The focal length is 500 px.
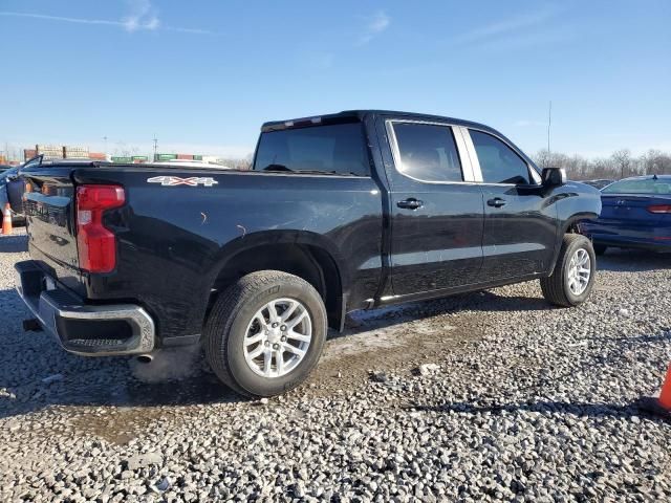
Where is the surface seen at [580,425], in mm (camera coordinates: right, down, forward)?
(1390, 991, 2863)

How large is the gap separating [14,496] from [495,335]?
367cm

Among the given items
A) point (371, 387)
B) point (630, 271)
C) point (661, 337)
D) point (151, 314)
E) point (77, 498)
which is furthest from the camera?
point (630, 271)

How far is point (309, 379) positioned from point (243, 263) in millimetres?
970

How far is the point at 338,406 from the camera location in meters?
3.14

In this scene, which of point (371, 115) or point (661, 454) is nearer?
point (661, 454)

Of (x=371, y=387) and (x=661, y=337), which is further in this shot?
(x=661, y=337)

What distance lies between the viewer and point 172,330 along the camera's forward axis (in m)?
2.92

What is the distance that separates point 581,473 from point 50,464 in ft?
8.48

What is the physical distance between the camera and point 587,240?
18.4 feet

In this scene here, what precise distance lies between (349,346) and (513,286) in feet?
10.5

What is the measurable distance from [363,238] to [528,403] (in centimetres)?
151

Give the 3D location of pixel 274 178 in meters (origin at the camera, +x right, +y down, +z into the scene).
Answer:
(-0.39, -0.46, 3.18)

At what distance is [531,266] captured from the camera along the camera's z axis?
498cm

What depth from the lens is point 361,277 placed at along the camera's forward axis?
3629mm

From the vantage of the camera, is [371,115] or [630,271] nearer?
[371,115]

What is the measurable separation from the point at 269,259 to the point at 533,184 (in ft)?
9.62

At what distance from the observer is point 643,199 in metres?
7.78

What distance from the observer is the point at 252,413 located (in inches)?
120

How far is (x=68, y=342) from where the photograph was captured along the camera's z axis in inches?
107

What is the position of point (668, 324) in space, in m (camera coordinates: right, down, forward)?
(3.19, 0.70, 4.84)

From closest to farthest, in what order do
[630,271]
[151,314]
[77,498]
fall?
[77,498] < [151,314] < [630,271]

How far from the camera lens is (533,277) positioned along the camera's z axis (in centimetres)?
510
